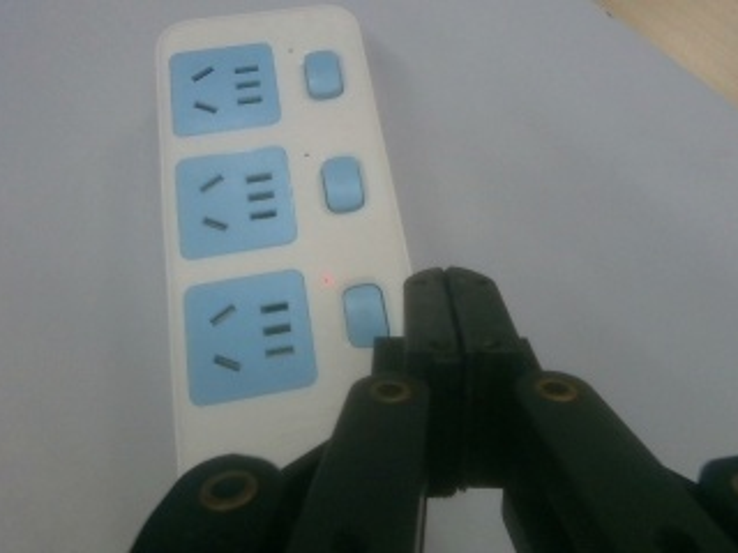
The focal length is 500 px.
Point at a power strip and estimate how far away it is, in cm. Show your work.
Pixel: (291, 268)
Edges: (167, 245), (400, 229)
Size in pixels = sqrt((400 - 167)^2 + (245 - 229)^2) = 234 px
Actual size: about 6.9 cm
Depth = focal length * actual size / size in pixels = 500 * 6.9 / 234 = 14.7 cm
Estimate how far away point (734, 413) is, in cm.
16.9
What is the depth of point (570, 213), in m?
0.19
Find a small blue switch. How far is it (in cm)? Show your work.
Pixel: (324, 77)
Edges: (305, 74), (342, 74)
Size in pixels = 342 - 305 = 37 px
Actual size: about 1.2 cm
Depth = focal length * actual size / size in pixels = 500 * 1.2 / 37 = 16.2 cm
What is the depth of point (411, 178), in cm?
19.1
